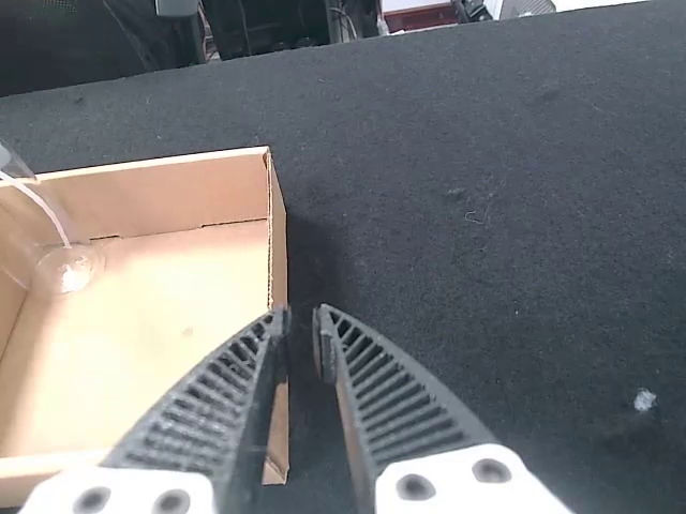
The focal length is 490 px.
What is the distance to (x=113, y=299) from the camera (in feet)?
0.875

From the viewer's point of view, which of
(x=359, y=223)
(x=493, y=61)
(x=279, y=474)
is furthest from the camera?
(x=493, y=61)

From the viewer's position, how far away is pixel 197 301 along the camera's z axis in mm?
260

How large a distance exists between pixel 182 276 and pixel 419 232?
134mm

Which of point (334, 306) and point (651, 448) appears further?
point (334, 306)

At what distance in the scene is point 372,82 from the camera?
355mm

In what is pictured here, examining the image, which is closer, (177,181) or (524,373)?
(524,373)

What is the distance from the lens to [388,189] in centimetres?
29.1

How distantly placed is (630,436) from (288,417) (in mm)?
142

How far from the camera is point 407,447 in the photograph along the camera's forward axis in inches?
3.45

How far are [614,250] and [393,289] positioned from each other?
0.373ft

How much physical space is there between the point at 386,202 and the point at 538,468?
15.5 cm

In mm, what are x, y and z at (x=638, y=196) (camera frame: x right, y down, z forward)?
(164, -30, 266)

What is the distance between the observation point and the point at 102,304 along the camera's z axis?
266 mm

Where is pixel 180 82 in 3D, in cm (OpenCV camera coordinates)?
(-12.3, -13.2, 38.5)

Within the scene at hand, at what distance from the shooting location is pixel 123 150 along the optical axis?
344 millimetres

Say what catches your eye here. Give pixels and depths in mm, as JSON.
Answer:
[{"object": "capped bottle", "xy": [48, 252], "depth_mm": 287}]

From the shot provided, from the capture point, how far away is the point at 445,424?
0.303 feet
